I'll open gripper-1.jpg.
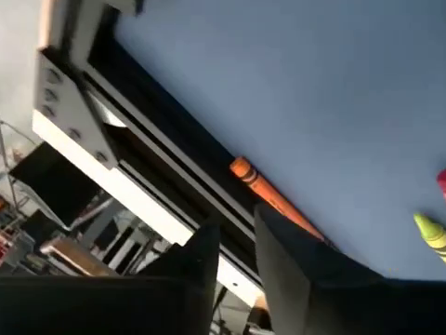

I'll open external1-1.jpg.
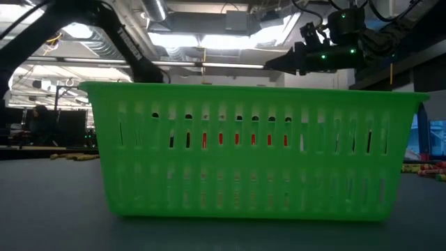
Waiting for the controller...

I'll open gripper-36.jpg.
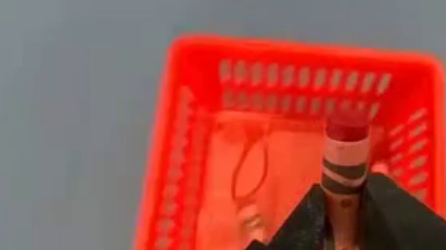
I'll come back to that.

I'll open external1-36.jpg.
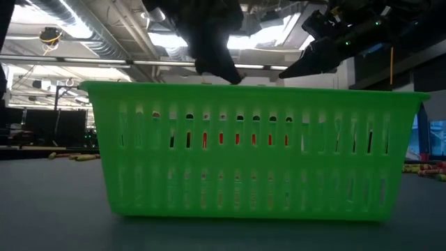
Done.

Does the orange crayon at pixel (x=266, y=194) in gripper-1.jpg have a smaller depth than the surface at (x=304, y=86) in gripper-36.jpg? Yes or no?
Yes
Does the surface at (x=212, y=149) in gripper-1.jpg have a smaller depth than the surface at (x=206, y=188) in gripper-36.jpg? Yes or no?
Yes
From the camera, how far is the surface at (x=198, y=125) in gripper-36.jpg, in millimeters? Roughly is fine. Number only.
239
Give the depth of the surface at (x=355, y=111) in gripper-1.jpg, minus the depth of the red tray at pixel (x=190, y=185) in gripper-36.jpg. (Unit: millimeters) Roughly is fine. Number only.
-128
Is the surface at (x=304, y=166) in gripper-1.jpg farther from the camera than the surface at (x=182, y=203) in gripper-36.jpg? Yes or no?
No
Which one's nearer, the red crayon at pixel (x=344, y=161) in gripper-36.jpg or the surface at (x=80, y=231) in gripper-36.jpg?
red crayon at pixel (x=344, y=161) in gripper-36.jpg
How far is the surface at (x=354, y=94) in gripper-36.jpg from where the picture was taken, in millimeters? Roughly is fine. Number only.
229
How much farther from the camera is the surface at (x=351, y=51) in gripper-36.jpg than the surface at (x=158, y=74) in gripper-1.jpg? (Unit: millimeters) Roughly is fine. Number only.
74
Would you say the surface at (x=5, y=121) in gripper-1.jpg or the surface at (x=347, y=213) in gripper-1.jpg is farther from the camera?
surface at (x=5, y=121) in gripper-1.jpg
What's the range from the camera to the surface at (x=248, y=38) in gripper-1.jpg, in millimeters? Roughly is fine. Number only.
101
